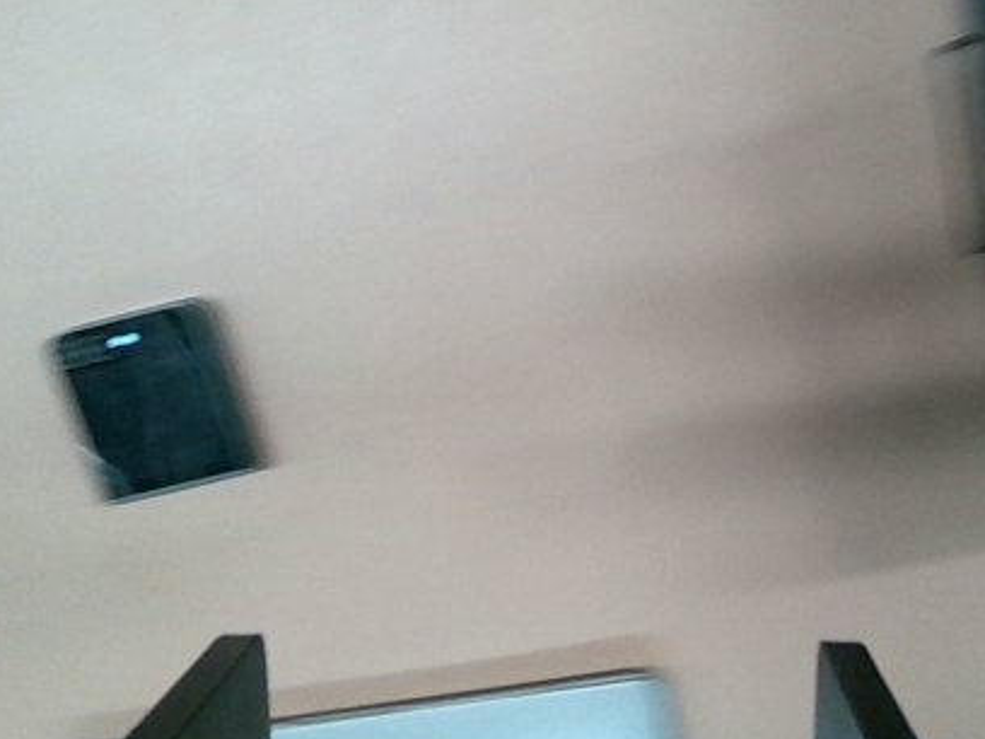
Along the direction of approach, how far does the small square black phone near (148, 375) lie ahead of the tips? Around 26.6 centimeters to go.
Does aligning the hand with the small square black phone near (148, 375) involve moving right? no
